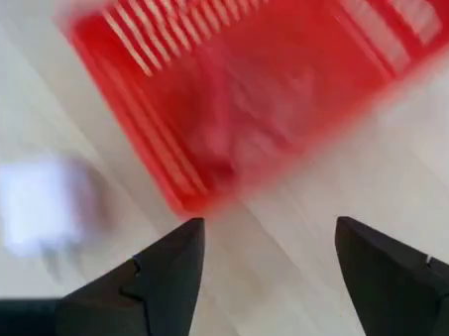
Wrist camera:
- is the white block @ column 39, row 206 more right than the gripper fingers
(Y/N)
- N
